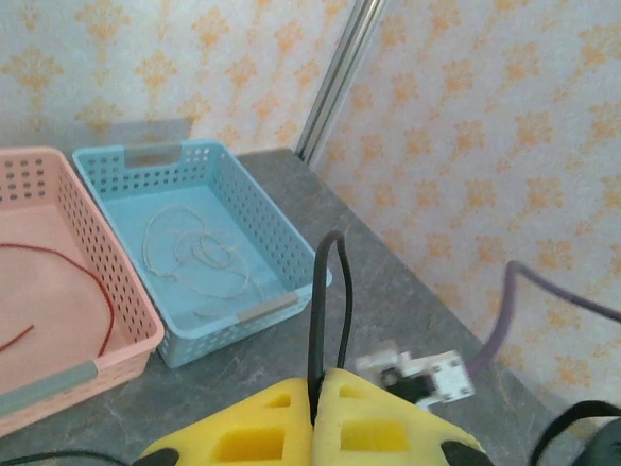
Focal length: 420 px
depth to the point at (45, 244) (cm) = 49
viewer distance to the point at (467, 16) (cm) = 62
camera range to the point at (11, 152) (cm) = 47
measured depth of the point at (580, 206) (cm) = 58
